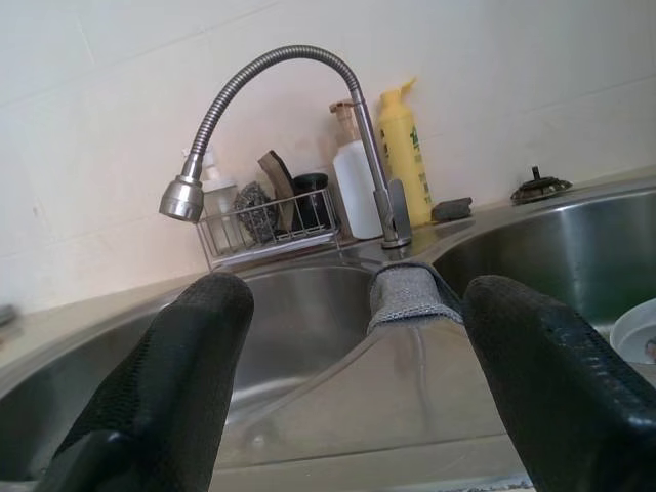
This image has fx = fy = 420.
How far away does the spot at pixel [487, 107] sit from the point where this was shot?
568 mm

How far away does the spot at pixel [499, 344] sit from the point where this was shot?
85 mm

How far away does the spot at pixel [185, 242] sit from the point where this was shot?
673 mm

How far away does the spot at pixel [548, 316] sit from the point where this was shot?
73 mm

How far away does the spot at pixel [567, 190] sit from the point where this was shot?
542 mm

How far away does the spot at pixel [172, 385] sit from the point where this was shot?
62 mm

